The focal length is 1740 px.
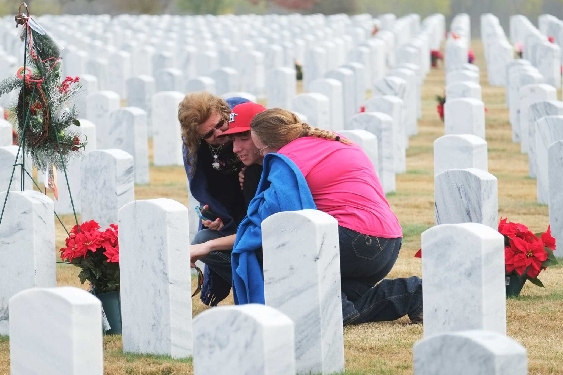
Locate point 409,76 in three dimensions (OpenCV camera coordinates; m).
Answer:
(1.57, -1.37, 21.39)

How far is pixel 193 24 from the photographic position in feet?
150

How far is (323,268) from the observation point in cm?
655

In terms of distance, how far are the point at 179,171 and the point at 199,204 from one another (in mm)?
7518

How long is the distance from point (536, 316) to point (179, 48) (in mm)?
26173

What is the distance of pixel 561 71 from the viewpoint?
27.6 m

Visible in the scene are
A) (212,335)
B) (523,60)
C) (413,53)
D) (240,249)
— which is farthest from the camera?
(413,53)

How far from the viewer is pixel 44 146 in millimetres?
9070

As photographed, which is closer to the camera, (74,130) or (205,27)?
(74,130)

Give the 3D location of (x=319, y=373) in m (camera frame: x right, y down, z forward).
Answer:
(0.15, 0.73, 6.78)

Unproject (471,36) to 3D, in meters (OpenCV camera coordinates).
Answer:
(7.55, -6.01, 69.19)

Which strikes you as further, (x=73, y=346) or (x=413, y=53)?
(x=413, y=53)

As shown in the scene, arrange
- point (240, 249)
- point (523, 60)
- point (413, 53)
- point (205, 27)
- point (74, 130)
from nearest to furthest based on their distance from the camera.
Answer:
point (240, 249), point (74, 130), point (523, 60), point (413, 53), point (205, 27)

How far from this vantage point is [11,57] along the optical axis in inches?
986

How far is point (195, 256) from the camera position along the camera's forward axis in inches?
331

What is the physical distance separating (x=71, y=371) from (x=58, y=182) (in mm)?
8452

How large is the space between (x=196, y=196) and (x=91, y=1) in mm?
59079

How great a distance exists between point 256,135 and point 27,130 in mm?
1535

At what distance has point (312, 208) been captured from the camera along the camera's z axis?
25.0ft

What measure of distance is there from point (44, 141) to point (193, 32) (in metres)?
32.3

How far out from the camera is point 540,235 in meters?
9.44

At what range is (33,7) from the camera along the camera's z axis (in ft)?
215

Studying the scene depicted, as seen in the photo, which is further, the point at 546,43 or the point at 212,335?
the point at 546,43
